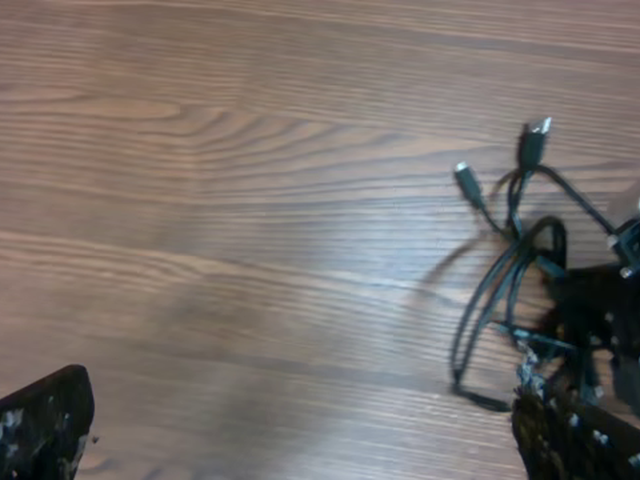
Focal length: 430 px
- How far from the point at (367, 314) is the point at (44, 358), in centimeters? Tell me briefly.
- Around 25.6 cm.
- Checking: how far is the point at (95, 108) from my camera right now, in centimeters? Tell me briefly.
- About 35.6 cm from the camera.
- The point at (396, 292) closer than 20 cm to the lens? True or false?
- false
